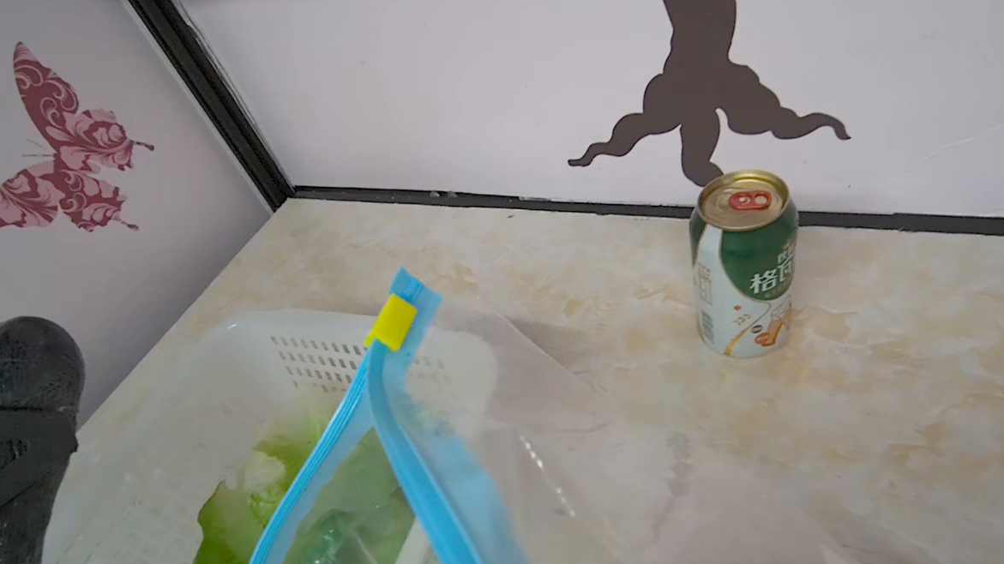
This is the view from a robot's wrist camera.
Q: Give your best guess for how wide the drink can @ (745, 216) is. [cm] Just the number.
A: 6.0
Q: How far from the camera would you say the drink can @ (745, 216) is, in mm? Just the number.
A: 350
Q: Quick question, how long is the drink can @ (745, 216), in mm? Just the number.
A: 118
